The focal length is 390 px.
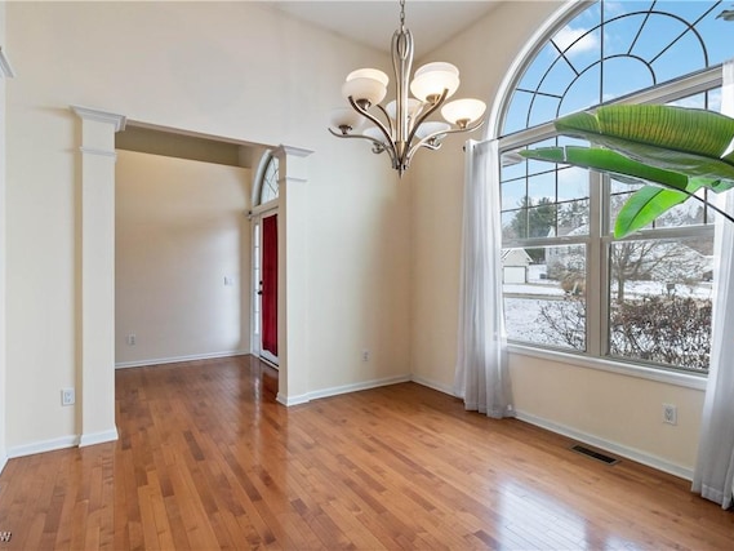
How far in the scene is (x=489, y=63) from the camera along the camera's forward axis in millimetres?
3804

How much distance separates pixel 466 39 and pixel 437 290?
8.64 feet

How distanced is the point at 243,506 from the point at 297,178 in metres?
2.82

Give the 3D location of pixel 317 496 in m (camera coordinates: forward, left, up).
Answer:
(2.28, 0.29, -1.30)

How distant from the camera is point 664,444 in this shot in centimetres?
266

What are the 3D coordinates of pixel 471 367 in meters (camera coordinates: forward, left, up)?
(3.71, -0.98, -0.87)

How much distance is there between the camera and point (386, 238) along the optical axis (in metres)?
4.53

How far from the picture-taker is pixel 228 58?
349 cm

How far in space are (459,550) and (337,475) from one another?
0.91 metres

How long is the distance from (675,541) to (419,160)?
12.6 feet

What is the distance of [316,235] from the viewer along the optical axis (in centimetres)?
405

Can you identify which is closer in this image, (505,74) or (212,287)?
(505,74)

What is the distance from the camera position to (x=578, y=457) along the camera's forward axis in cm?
282

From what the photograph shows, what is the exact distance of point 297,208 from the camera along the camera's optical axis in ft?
12.7

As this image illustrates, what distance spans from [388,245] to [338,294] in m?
0.86

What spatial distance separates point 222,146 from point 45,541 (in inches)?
225

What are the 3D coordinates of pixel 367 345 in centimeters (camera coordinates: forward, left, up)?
(442, 1, -79)

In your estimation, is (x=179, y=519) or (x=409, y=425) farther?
(x=409, y=425)

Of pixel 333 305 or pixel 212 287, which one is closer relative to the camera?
pixel 333 305

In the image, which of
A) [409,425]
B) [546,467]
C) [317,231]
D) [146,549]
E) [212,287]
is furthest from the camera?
[212,287]

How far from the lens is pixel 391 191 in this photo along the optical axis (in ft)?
15.0

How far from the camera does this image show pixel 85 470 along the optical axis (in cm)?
249

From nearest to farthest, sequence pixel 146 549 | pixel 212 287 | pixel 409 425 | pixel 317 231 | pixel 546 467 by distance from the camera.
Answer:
pixel 146 549 → pixel 546 467 → pixel 409 425 → pixel 317 231 → pixel 212 287
